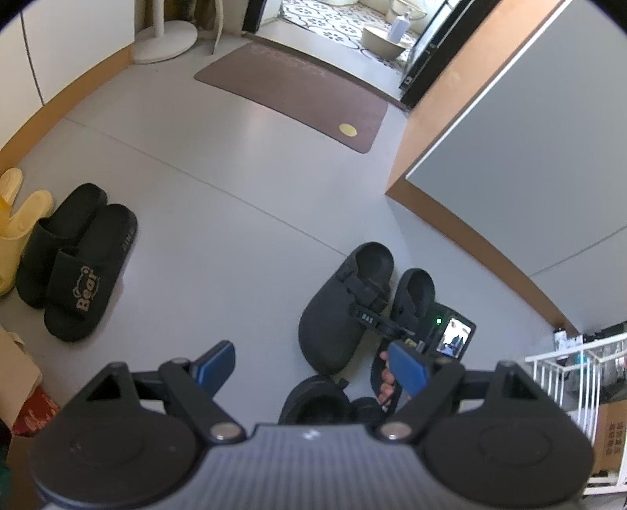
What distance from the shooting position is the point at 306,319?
0.499m

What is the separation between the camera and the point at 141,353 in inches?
16.77

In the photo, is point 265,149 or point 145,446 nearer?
point 145,446

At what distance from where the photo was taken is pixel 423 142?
0.592 meters

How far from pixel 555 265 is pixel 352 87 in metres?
0.886

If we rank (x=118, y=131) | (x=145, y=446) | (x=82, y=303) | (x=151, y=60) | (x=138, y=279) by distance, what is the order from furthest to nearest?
1. (x=151, y=60)
2. (x=118, y=131)
3. (x=138, y=279)
4. (x=82, y=303)
5. (x=145, y=446)

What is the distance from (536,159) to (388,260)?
15.65 inches

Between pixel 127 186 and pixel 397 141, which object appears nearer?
pixel 127 186

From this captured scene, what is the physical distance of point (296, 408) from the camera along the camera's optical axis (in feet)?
1.324

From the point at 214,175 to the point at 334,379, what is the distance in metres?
0.493

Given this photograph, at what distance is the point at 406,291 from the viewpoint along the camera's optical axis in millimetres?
578

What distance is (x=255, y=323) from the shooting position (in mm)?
511

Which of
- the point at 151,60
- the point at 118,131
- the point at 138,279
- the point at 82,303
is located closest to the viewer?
the point at 82,303

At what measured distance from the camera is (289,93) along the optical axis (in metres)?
0.763

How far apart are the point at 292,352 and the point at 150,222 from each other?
377 millimetres

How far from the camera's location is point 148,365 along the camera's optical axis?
424mm

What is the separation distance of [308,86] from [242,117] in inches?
11.50

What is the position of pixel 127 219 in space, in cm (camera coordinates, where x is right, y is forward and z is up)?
(-35.1, 46.3, 10.6)

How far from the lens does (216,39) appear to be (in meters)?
0.736

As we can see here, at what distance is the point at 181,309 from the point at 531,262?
0.871 m

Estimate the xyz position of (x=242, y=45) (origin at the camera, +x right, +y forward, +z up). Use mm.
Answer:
(-262, 812, 864)

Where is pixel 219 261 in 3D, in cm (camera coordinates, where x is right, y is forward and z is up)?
(-17.6, 52.9, 2.6)

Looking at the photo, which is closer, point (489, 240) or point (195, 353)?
point (195, 353)
